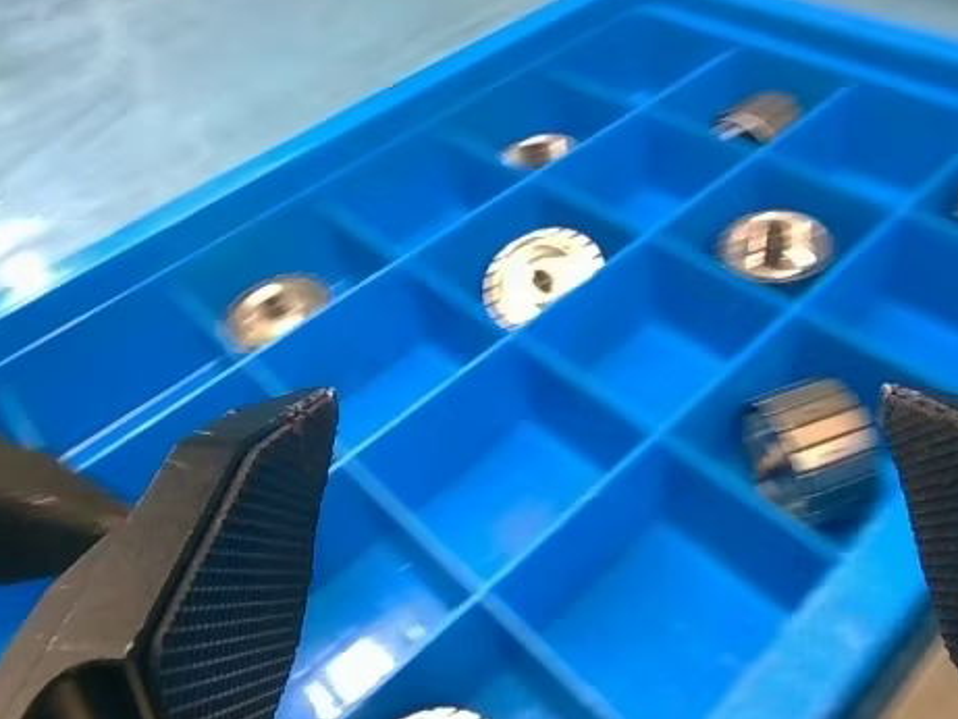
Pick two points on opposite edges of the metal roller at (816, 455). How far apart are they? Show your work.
Real size ≈ 3.4 cm
Edges: (793, 386), (837, 518)
Size in the image = √((837 − 793)² + (518 − 386)²) = 139 px
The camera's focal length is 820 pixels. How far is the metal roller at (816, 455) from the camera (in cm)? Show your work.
Distance from the camera = focal length × real size / size in the image = 820 × 3.4 / 139 = 20.1 cm
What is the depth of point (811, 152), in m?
0.28
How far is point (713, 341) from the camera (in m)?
0.25
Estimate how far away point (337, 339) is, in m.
0.25
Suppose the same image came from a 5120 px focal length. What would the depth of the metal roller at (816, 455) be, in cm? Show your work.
Distance from the camera = focal length × real size / size in the image = 5120 × 3.4 / 139 = 125.2 cm
